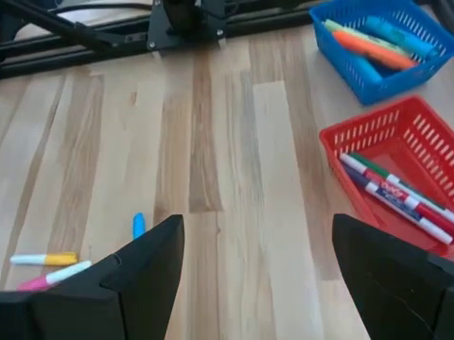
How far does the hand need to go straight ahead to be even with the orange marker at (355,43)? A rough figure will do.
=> 33 cm
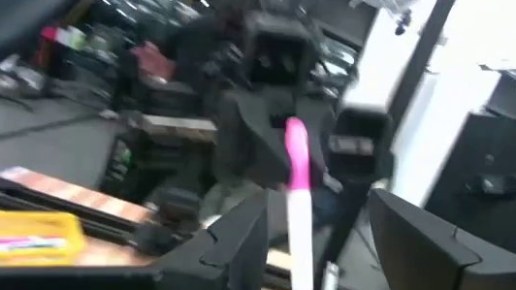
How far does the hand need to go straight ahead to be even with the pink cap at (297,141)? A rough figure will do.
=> 7 cm
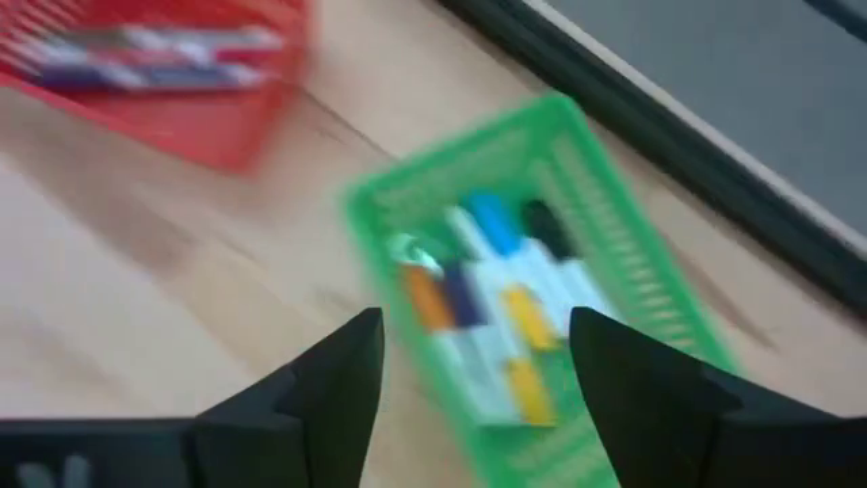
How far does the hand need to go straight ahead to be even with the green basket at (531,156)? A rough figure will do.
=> 13 cm
